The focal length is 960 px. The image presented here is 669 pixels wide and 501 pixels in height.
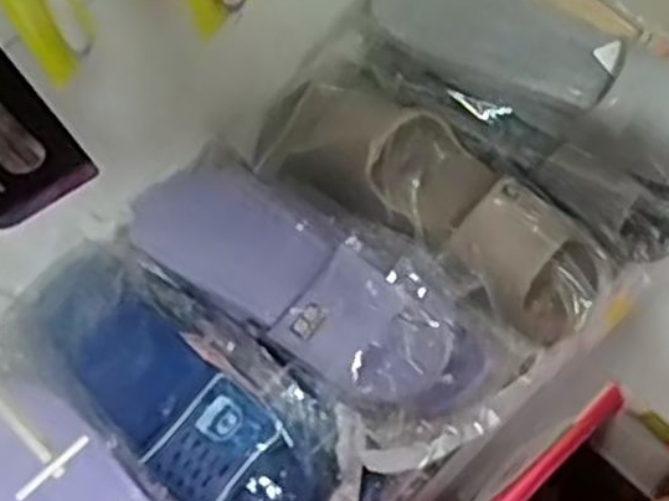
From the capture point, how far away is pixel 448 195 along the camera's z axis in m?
0.888

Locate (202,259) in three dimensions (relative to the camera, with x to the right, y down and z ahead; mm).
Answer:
(-113, 8, 893)

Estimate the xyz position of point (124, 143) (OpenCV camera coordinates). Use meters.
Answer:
(-0.180, -0.095, 0.899)

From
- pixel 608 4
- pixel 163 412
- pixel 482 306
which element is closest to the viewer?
pixel 163 412

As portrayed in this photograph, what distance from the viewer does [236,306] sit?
87.7 centimetres

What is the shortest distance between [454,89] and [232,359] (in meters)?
0.324

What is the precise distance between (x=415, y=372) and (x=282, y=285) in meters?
0.140

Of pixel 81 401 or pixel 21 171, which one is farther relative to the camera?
pixel 81 401

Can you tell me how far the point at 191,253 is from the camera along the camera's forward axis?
897 millimetres

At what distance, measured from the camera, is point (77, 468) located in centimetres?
80.2

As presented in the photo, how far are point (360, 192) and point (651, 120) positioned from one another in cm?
28.1

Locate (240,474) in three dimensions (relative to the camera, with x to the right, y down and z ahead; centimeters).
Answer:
(-7.1, 17.7, 78.2)

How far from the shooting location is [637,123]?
0.835m

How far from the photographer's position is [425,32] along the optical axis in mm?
916

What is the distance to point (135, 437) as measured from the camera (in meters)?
0.803

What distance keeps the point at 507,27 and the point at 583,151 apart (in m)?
0.141

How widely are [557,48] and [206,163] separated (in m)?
0.348

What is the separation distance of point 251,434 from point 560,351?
0.948 feet

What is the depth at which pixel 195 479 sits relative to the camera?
78.7 centimetres

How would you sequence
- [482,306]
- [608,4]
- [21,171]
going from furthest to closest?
1. [608,4]
2. [482,306]
3. [21,171]

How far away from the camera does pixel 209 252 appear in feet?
2.933

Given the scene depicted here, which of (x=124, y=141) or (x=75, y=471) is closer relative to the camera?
(x=75, y=471)
